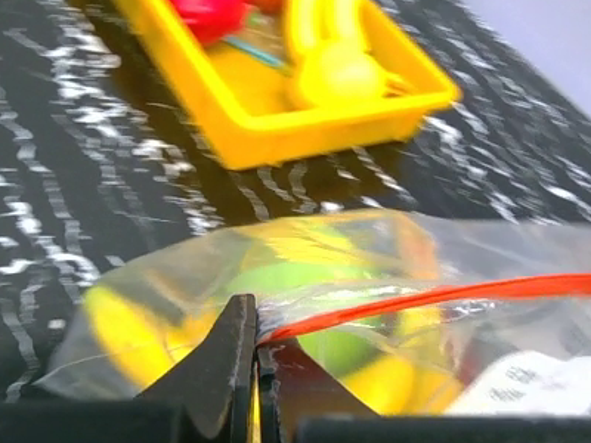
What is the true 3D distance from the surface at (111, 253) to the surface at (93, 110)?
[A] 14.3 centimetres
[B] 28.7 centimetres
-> A
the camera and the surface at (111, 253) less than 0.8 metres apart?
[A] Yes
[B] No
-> A
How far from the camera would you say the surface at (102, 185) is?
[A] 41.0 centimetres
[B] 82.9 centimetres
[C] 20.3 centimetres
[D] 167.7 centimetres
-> A
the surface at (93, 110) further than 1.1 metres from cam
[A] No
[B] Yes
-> A
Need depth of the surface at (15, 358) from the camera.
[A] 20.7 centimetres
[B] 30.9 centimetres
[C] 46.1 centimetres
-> B
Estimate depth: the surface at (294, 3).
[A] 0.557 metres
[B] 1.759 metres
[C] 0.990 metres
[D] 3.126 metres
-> A
